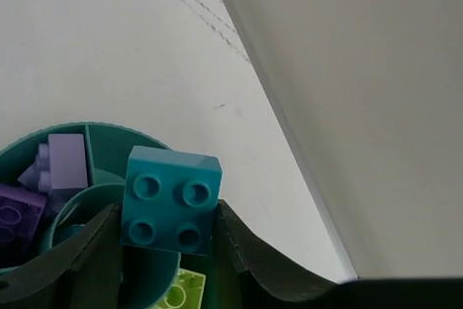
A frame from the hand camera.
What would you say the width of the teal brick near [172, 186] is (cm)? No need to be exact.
I'd put it at 3 cm.
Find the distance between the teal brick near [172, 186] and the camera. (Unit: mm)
About 128 mm.
